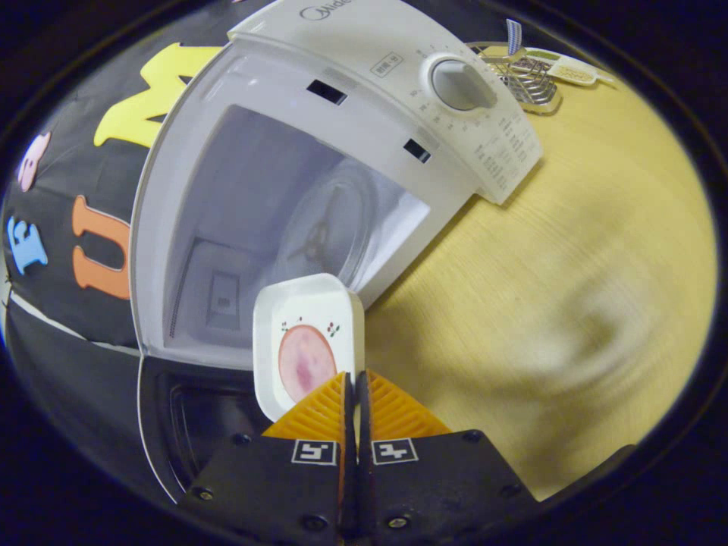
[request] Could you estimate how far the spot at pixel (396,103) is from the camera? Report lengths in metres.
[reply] about 0.088 metres
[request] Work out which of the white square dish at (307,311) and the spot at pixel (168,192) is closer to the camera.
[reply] the spot at pixel (168,192)
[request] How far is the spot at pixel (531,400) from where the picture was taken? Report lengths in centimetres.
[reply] about 12.1 centimetres
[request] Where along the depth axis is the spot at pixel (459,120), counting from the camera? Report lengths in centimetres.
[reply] about 10.1 centimetres
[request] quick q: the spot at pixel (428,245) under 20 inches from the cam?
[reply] yes
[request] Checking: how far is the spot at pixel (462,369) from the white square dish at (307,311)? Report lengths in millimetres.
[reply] about 141 millimetres
